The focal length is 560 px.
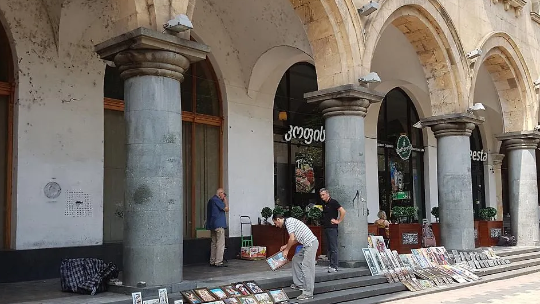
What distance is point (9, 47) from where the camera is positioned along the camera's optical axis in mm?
9105

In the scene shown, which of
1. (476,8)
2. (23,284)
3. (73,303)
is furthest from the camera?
(476,8)

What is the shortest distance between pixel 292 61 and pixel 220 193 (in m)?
4.59

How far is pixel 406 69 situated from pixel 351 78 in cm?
534

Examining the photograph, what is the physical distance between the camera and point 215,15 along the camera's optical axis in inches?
480

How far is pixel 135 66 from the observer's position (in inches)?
270

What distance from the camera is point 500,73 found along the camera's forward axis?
624 inches

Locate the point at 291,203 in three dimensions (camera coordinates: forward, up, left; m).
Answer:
(14.27, -1.32, -0.55)

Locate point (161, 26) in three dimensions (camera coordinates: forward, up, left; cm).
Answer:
(692, 156, 135)

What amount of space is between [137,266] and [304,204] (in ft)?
27.3

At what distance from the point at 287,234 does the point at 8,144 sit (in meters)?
5.68

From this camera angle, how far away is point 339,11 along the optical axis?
9.95 meters

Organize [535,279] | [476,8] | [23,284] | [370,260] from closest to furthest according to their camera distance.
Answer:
1. [23,284]
2. [370,260]
3. [535,279]
4. [476,8]

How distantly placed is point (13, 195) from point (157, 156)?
11.6 ft

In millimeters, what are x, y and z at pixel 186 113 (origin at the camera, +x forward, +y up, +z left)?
(11910, 813, 1786)

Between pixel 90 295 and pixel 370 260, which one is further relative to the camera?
pixel 370 260

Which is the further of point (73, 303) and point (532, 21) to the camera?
point (532, 21)

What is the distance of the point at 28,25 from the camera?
30.1 feet

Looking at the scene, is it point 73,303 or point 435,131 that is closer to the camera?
point 73,303

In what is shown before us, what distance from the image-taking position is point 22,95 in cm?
897

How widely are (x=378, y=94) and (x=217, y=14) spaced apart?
4.05 meters

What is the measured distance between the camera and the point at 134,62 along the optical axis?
684 centimetres

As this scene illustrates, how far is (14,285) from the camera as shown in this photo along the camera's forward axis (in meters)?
8.17
